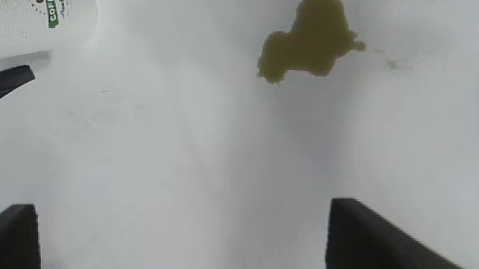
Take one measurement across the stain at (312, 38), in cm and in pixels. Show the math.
Real span ≈ 6.7 cm
Endpoints: (259, 73), (345, 17)
Span in the image = √((345 - 259)² + (73 - 17)²) = 103 px
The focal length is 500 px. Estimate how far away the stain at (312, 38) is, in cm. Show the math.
Distance = focal length × real span / span in the image = 500 × 6.7 / 103 = 32.5 cm
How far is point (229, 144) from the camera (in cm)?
36.5
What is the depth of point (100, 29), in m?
0.432
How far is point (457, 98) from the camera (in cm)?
27.2
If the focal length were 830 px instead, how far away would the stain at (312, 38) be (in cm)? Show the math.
Distance = focal length × real span / span in the image = 830 × 6.7 / 103 = 54.0 cm
